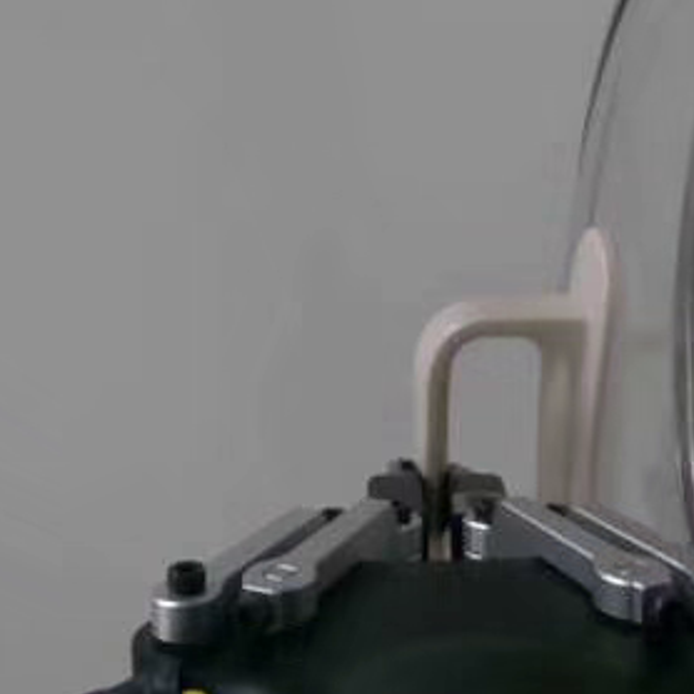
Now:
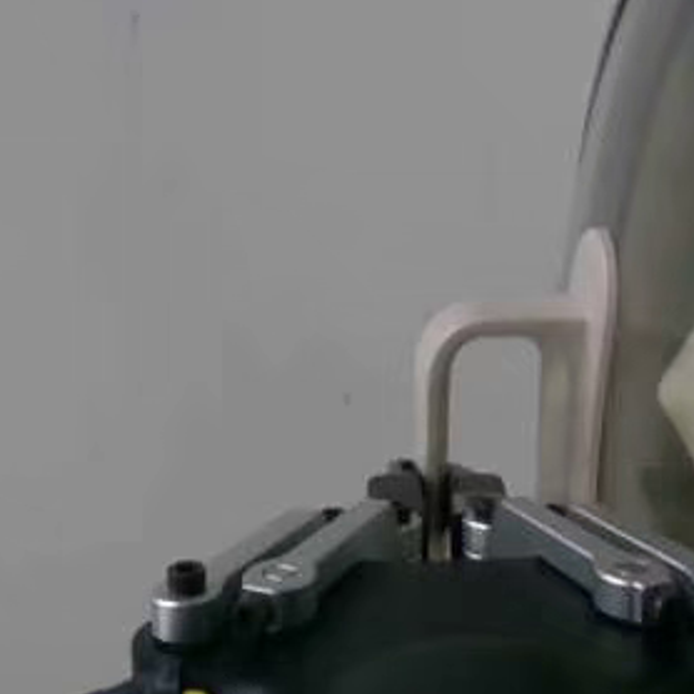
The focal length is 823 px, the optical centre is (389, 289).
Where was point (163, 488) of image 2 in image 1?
[255, 401]
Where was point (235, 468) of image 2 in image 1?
[326, 383]
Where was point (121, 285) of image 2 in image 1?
[223, 200]
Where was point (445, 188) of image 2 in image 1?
[541, 112]
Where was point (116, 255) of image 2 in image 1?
[220, 170]
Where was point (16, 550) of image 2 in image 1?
[110, 458]
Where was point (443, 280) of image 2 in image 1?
[536, 203]
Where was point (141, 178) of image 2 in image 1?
[247, 95]
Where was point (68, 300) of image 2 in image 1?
[172, 213]
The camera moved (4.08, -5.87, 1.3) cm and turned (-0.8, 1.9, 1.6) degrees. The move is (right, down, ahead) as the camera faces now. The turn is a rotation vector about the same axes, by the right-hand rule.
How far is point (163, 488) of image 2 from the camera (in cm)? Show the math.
In image 1: (255, 401)
Lens distortion: small
Corrected for the turn = (255, 401) rotated by (0.8, -1.9, -1.6) degrees = (230, 394)
Shift in y = 394 - 488 = -94 px
Pixels from centre = 394 - 289 = 105 px
Depth = (focal length * move down - pixels from centre * move ahead) / shift = (823 * (-5.87) - 105 * 1.3) / (-94) = (-4831.01 - 136.5) / (-94) = -4967.51 / (-94) = 52.8 cm
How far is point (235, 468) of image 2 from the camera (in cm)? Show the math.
In image 1: (326, 383)
Lens distortion: small
Corrected for the turn = (326, 383) rotated by (0.8, -1.9, -1.6) degrees = (301, 374)
Shift in y = 374 - 468 = -94 px
Pixels from centre = 374 - 289 = 85 px
Depth = (focal length * move down - pixels from centre * move ahead) / shift = (823 * (-5.87) - 85 * 1.3) / (-94) = (-4831.01 - 110.5) / (-94) = -4941.51 / (-94) = 52.6 cm
